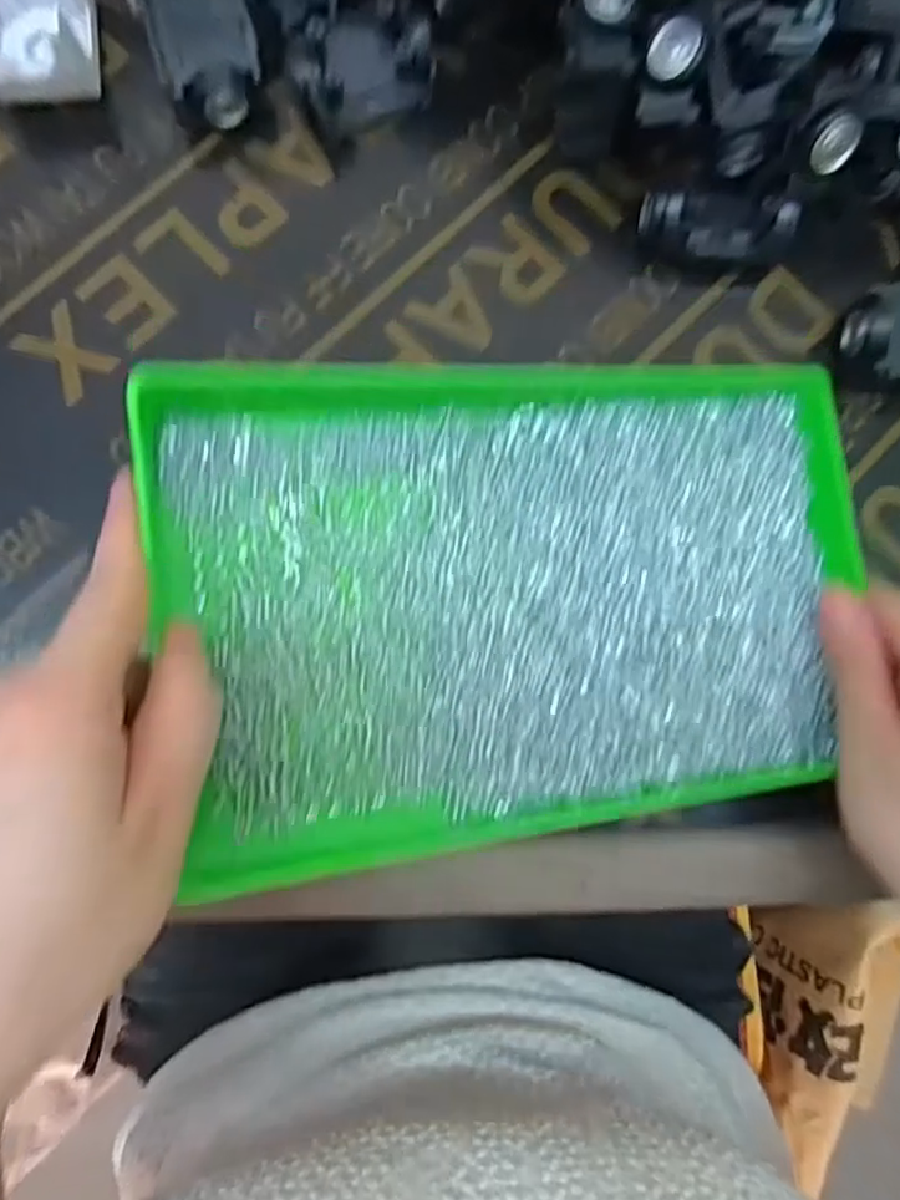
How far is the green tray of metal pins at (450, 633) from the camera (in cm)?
25.2
